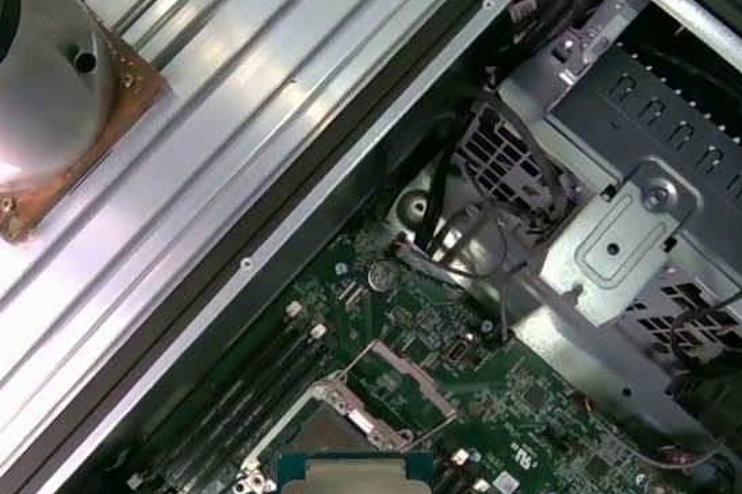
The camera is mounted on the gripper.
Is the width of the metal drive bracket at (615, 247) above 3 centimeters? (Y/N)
Y.
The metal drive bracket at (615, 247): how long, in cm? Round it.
8 centimeters.
